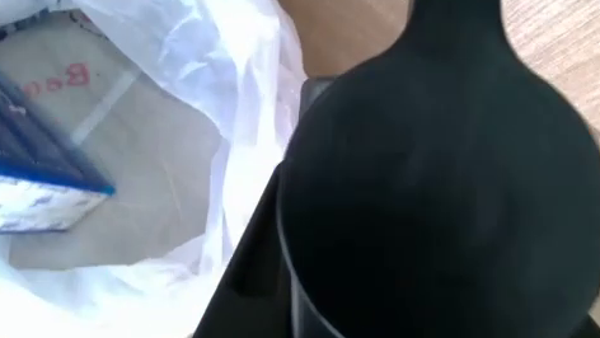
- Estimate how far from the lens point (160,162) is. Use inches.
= 12.9
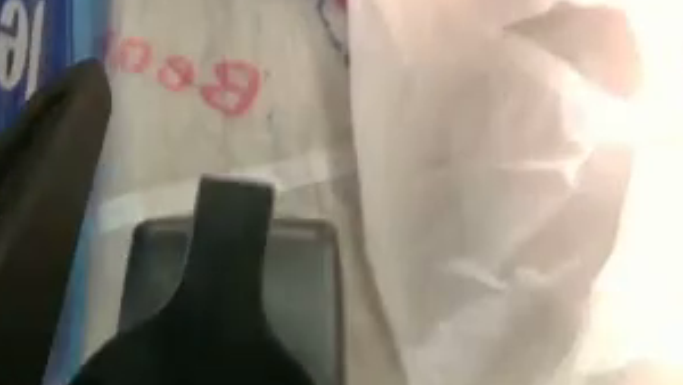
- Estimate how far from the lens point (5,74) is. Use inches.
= 5.7
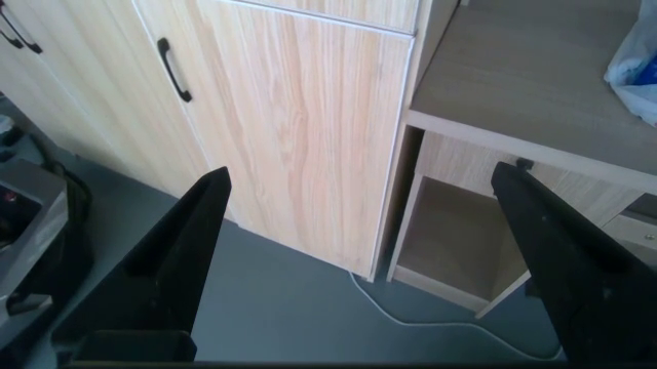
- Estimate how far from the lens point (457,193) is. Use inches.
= 42.8
